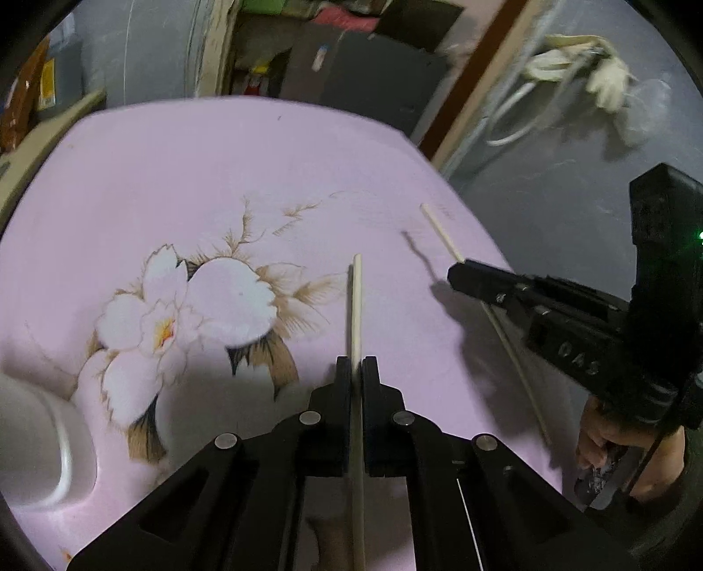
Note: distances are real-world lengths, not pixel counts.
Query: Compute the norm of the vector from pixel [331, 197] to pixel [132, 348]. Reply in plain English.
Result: The distance of pixel [331, 197] from pixel [132, 348] is about 6.5 inches.
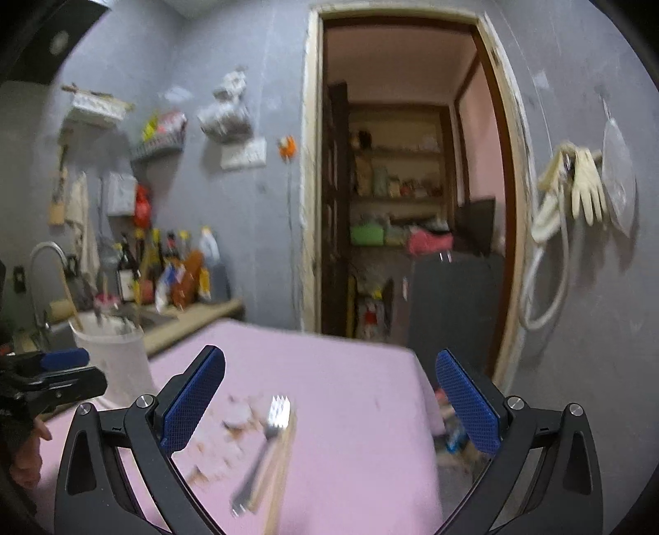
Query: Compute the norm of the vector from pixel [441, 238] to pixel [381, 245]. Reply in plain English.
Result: The distance of pixel [441, 238] from pixel [381, 245] is about 19.5 inches.
